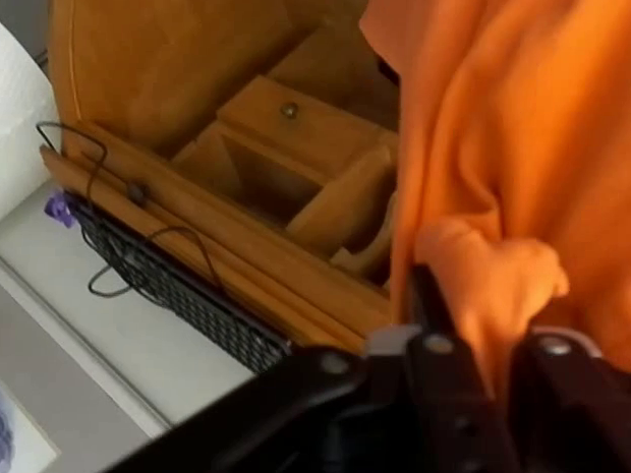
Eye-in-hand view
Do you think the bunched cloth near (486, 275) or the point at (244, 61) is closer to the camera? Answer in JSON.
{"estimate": "bunched cloth near (486, 275)"}

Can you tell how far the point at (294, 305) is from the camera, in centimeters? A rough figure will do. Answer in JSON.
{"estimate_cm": 69}

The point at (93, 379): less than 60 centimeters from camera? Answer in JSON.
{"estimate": false}

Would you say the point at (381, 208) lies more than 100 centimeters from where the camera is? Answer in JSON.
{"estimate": false}

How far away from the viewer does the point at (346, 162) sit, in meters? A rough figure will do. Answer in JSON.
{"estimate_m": 0.85}

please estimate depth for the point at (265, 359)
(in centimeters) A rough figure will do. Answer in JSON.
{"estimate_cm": 72}

